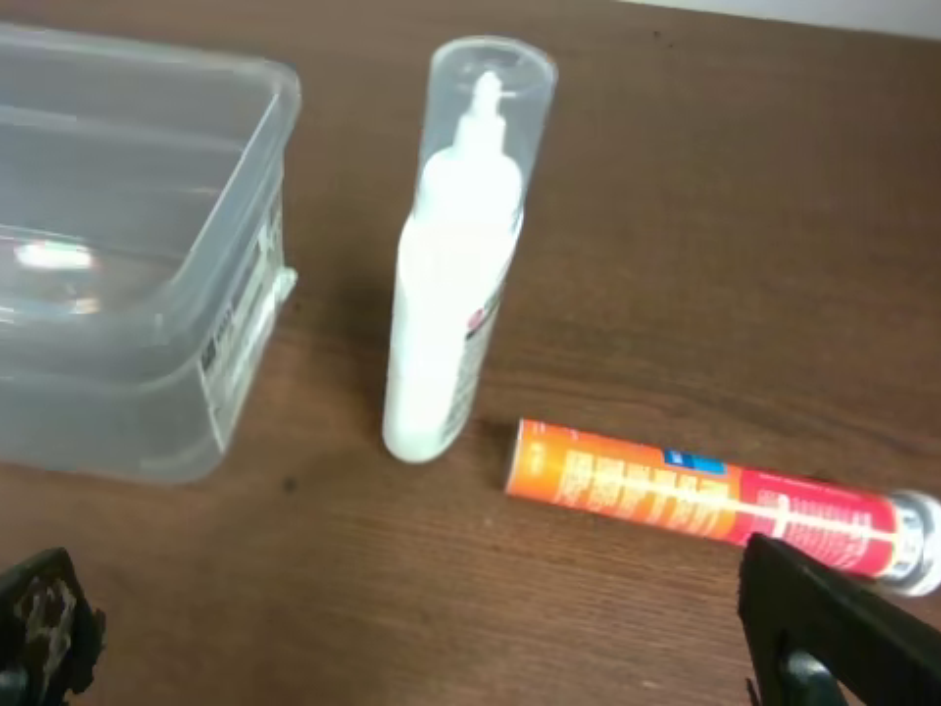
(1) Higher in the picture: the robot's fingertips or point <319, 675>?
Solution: the robot's fingertips
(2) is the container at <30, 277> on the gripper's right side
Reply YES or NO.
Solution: NO
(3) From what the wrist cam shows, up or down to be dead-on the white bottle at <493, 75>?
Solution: up
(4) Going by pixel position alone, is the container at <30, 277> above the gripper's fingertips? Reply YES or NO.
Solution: YES
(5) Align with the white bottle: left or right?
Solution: right
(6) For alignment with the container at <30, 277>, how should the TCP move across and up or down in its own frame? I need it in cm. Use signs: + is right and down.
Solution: [-16.7, 2.1]
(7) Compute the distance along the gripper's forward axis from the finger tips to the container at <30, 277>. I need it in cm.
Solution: 21.0
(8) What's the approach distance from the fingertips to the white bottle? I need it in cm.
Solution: 9.7
